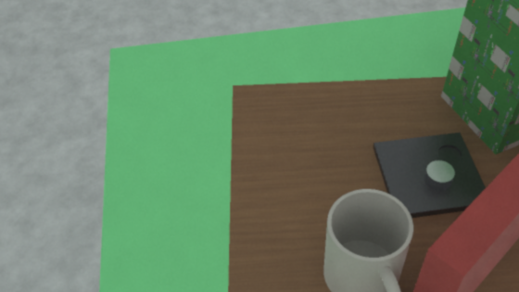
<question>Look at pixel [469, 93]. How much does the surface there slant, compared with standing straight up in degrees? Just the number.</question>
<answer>0</answer>
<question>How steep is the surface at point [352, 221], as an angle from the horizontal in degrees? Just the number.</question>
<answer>90</answer>
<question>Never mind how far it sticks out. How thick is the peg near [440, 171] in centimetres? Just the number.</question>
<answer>2.7</answer>
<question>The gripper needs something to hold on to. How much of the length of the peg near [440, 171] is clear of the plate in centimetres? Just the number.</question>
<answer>1.4</answer>
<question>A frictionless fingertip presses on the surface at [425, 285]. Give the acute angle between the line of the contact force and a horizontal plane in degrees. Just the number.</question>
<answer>0</answer>
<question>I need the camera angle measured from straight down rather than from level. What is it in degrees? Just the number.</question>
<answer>41</answer>
